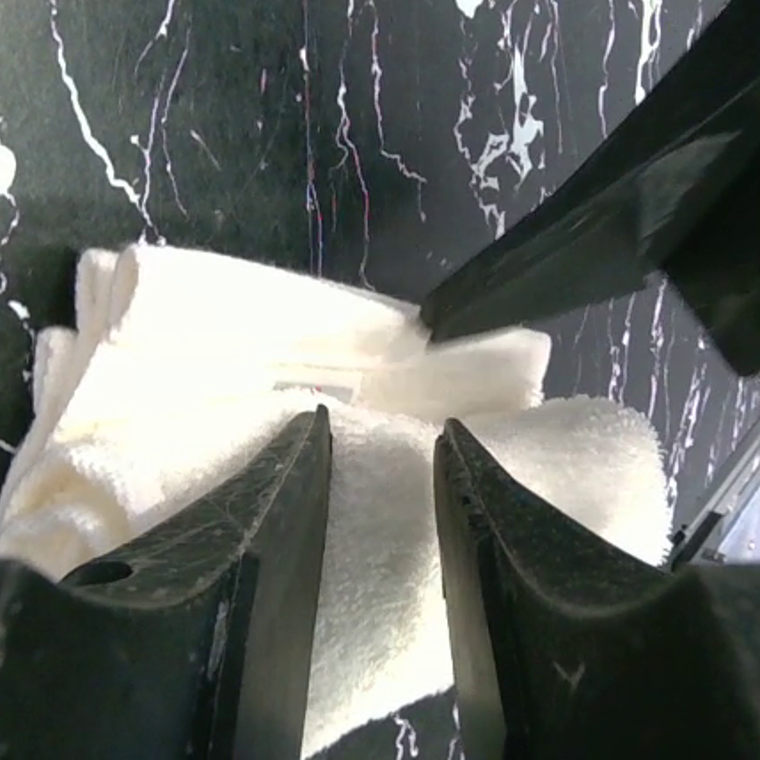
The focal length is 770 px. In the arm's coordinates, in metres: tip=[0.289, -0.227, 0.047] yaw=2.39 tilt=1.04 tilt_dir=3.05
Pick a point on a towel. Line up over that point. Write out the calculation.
Towel: at (221, 343)
Going straight down, the gripper lands at: (361, 432)
Gap right in the image ~ -0.022 m
Gap up in the image ~ 0.022 m
Image right, in the arm's axes = (cos(yaw), sin(yaw)) = (cos(2.39), sin(2.39)) = (-0.731, 0.683)
Image up, in the arm's axes = (-sin(yaw), cos(yaw)) = (-0.683, -0.731)
Move = gap right * image right + gap up * image up = -0.022 * (-0.731, 0.683) + 0.022 * (-0.683, -0.731) = (0.001, -0.031) m
Goal = tip + move = (0.289, -0.227) + (0.001, -0.031) = (0.290, -0.258) m
Length of the move = sqrt(0.001**2 + (-0.031)**2) = 0.031 m
Already lined up (within 0.02 m)? 0.031 >= 0.02, so no
